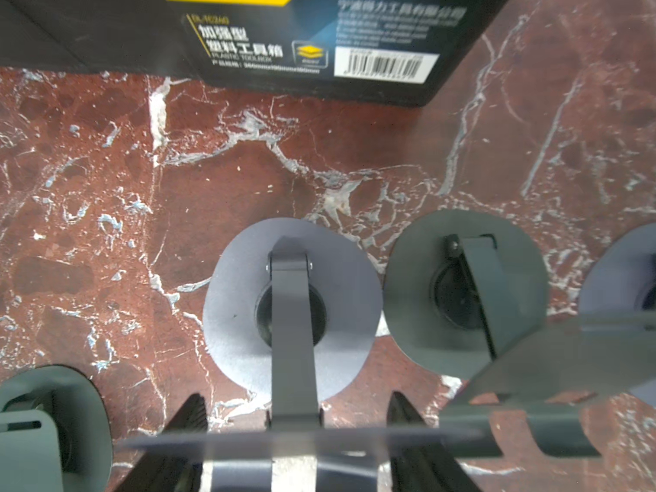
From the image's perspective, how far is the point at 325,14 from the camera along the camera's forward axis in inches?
4.19

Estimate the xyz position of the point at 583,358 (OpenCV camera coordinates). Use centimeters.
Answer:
(7.0, 2.9, 9.1)

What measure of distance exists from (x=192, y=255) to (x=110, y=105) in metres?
0.105

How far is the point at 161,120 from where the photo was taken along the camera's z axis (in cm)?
16.8

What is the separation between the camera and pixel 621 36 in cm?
17.8

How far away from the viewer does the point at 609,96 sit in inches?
6.92

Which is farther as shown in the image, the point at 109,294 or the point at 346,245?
the point at 109,294

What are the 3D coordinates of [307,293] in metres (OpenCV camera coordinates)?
(-0.009, 0.018, 0.120)

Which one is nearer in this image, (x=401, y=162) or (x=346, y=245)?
(x=346, y=245)

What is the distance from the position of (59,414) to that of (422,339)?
0.693 ft

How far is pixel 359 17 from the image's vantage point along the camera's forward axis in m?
0.107

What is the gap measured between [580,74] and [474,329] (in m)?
0.143

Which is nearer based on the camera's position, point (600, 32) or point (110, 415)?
point (110, 415)

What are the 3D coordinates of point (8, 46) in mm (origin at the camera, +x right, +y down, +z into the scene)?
(-179, -104, 140)

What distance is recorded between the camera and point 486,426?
13.3 cm

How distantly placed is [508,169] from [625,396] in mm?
121

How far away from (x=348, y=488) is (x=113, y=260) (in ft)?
0.539

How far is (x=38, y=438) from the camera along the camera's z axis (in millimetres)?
136

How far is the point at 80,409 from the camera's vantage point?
15.5cm

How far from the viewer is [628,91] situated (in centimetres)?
17.6

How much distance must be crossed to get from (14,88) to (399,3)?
0.788ft
